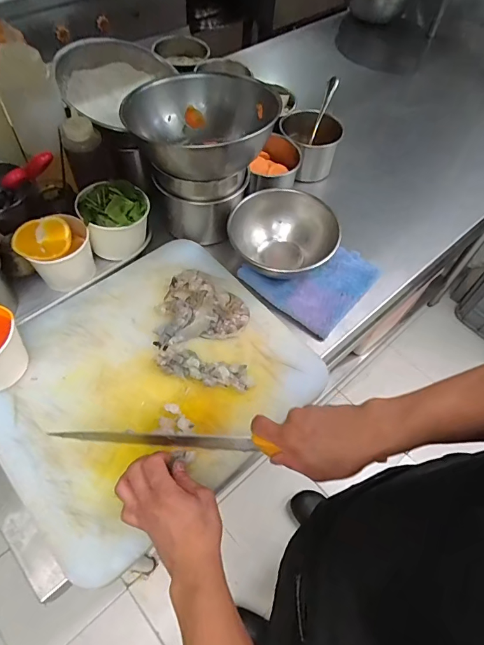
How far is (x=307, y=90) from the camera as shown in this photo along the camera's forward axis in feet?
3.861

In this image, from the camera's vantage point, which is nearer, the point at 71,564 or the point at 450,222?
the point at 71,564

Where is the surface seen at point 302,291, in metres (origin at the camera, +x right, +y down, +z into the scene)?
(0.095, -0.050, 0.658)

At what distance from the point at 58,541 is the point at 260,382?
29.0 centimetres

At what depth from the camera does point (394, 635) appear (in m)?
0.248

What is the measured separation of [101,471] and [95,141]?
0.460 metres

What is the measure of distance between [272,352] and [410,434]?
0.830 feet

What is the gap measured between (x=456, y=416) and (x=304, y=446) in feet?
0.438

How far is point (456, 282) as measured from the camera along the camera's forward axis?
1.666 m

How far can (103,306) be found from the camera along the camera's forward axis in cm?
60.3

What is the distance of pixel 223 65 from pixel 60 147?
43.1 centimetres

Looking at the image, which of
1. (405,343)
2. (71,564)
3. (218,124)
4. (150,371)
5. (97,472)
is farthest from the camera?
(405,343)

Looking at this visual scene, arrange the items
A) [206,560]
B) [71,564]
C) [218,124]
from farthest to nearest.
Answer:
[218,124] → [71,564] → [206,560]

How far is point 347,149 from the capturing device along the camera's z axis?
1.108 meters

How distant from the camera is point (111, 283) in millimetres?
622

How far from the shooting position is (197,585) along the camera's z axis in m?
0.365

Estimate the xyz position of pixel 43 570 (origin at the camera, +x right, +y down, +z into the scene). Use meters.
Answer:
(-0.214, 0.267, 0.448)

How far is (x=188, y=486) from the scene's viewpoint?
44.1cm

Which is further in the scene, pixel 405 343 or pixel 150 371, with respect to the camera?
pixel 405 343

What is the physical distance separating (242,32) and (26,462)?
93.64 inches

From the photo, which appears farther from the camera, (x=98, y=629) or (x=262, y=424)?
(x=98, y=629)

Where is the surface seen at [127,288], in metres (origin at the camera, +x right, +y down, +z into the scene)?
(-0.170, -0.051, 0.619)

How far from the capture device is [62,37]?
156.4 centimetres
